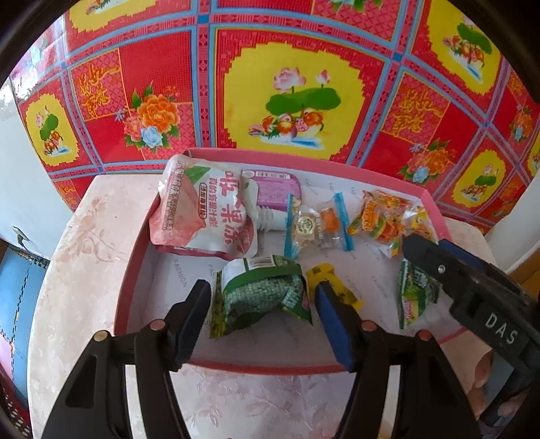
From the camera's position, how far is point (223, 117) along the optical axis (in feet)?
0.513

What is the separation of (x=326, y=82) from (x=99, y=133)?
0.742ft

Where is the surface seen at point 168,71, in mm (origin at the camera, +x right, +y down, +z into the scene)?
(-73, -126, 115)

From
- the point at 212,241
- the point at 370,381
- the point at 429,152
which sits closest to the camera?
the point at 370,381

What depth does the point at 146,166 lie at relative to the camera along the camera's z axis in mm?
199

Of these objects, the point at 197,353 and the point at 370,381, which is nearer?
the point at 370,381

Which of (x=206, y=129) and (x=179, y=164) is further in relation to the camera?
(x=206, y=129)

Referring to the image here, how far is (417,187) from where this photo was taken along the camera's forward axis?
0.192 metres

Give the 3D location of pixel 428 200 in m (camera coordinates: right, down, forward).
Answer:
(0.201, -0.037, 0.187)

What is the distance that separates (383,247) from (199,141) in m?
0.196

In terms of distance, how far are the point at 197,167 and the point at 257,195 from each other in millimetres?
53

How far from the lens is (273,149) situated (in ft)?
0.601

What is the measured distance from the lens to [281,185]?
17.9 cm

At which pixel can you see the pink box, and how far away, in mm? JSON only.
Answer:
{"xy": [135, 269], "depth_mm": 114}

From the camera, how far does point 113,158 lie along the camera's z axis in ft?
0.598

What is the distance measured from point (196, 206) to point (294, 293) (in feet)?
0.272

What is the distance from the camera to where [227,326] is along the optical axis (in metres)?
0.097

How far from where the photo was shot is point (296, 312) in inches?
3.97
